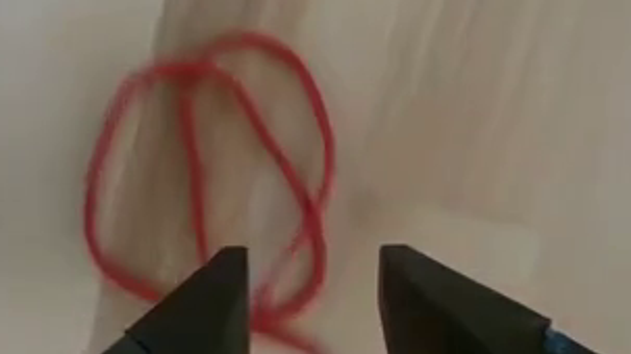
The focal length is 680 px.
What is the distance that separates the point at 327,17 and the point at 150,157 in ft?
0.149

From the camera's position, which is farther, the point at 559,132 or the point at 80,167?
the point at 559,132

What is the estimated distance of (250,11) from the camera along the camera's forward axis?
0.132 m

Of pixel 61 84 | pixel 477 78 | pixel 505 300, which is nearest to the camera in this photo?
pixel 505 300

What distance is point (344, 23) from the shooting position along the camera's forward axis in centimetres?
13.9

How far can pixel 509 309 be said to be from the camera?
0.269 feet

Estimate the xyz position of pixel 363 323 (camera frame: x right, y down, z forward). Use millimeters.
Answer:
(10, 32, 152)

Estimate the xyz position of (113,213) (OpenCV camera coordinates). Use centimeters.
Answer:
(-4.0, 0.7, 13.1)

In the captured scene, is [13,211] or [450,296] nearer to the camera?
[450,296]

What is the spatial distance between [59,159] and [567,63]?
111 millimetres

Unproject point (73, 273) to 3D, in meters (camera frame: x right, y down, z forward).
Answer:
(-0.048, 0.019, 0.131)

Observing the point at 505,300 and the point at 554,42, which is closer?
the point at 505,300

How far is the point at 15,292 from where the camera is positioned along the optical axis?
128mm

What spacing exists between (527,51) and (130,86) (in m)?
0.086

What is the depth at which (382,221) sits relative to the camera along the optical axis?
0.149 m

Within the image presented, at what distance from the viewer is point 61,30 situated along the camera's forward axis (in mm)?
122

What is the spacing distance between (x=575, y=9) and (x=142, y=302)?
0.113 m

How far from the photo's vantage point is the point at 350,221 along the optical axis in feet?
0.481

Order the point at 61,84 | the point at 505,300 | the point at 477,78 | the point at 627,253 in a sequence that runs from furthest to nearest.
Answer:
the point at 627,253 > the point at 477,78 > the point at 61,84 > the point at 505,300

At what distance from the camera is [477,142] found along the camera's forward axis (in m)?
0.152

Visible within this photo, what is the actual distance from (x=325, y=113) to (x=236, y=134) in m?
0.019

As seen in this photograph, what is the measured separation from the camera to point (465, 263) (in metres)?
0.157
